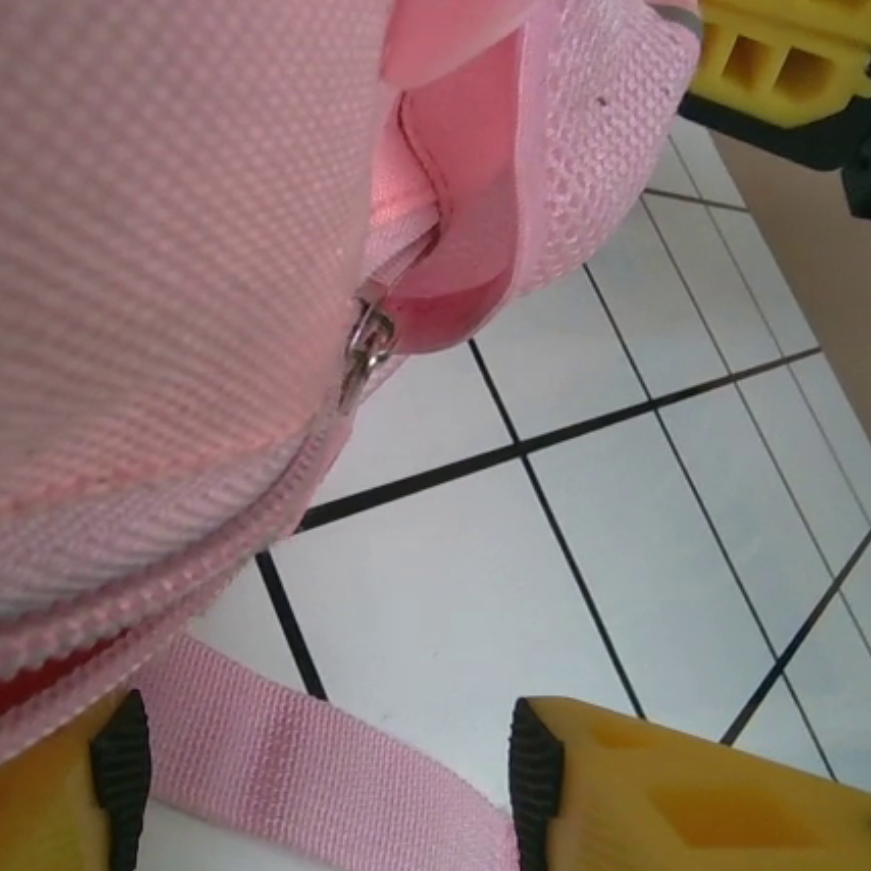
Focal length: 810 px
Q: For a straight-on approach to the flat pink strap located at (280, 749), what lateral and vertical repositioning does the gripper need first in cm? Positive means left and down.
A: +0.8, +3.3
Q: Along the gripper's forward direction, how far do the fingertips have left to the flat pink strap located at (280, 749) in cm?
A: 2.8
